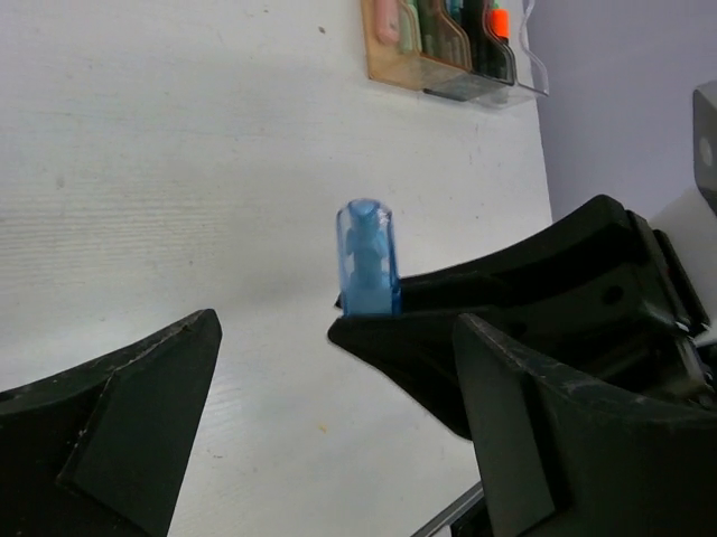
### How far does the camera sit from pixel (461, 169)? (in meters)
approx. 0.506 m

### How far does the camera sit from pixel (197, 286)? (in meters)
approx. 0.302 m

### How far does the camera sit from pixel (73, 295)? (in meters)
approx. 0.254 m

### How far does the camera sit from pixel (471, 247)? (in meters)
approx. 0.511 m

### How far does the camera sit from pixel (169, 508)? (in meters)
approx. 0.113 m

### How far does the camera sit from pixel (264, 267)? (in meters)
approx. 0.336 m

